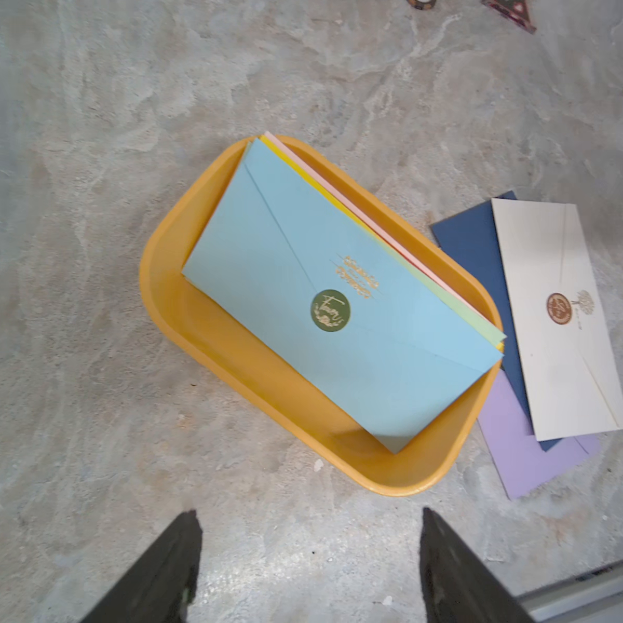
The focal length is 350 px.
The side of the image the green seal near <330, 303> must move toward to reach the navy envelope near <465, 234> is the right.
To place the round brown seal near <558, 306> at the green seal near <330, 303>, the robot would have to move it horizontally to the left in the image.
